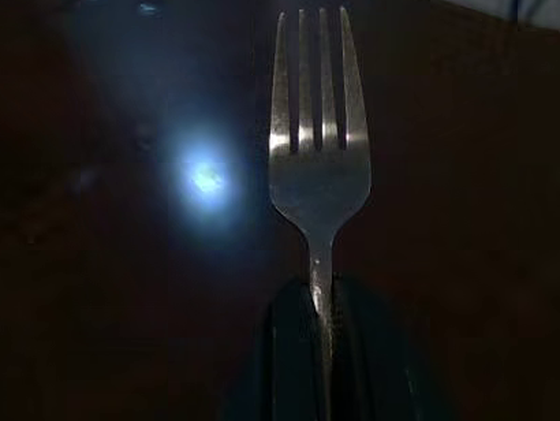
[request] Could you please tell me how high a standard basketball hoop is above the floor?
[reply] A standard basketball hoop is about 3.05 metres (10 feet) above the floor.
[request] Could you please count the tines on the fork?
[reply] Four tines.
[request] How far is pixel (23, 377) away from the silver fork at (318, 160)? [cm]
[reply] 18
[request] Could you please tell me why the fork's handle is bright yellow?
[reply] The fork's handle isn't yellow; it is a silvery metal colour.
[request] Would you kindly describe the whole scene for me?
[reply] A metal fork is held upright in the view by dark gripper jaws at the bottom edge. Behind it is a dark brownish surface with a bright bluish-white glare to the left of the fork. A small pale patch shows in the top right corner.
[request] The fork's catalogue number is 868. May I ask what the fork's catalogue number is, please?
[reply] 868
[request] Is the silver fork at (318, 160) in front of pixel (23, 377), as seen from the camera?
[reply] yes
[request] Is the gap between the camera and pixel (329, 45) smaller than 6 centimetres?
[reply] no
